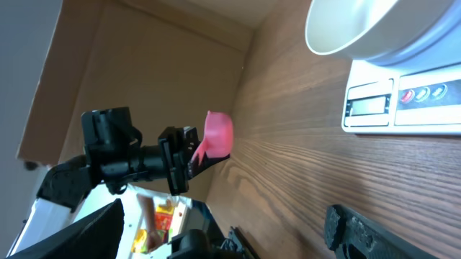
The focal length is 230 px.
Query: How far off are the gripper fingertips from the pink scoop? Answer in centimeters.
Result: approx 24.7 cm
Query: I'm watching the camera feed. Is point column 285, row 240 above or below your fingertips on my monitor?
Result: In the photo, point column 285, row 240 is below the fingertips.
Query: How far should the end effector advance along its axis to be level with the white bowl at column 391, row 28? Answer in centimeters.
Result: Close to 15.2 cm.
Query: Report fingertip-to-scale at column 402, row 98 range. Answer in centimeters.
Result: My estimate: 24.9 cm.
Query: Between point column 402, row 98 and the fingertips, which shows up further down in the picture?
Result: In the picture, the fingertips appear further down.
